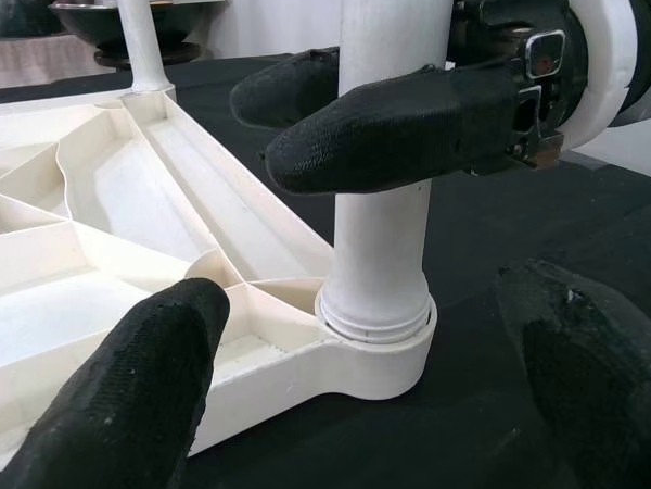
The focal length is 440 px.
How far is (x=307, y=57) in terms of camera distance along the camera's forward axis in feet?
0.502

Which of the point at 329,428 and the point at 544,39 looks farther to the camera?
the point at 329,428

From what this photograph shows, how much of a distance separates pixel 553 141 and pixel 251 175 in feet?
0.724

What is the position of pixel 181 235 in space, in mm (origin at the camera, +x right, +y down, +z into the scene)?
(-93, -6, 287)

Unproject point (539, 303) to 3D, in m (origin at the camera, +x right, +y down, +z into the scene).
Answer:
(0.040, 0.011, 0.081)

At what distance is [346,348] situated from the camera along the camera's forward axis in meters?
0.178

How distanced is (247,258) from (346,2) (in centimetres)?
16.9

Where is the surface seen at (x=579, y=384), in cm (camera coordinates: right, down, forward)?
(4.1, 2.2, 7.0)

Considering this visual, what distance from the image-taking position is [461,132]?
10.0cm

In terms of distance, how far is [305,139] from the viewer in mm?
96

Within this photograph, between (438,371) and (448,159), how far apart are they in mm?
135

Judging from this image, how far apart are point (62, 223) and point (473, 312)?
23.6 cm

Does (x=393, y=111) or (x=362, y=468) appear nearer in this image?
(x=393, y=111)

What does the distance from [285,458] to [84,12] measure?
3.391 feet

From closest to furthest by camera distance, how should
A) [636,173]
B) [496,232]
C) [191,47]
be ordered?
[496,232]
[636,173]
[191,47]

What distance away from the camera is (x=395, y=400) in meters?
0.196

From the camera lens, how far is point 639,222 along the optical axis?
1.072 feet

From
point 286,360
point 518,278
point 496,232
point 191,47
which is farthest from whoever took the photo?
point 191,47

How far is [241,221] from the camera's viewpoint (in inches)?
11.76

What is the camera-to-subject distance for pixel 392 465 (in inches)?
6.82

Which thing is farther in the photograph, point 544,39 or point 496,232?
point 496,232

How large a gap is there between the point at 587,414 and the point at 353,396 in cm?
13.5

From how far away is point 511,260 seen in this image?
11.13 inches
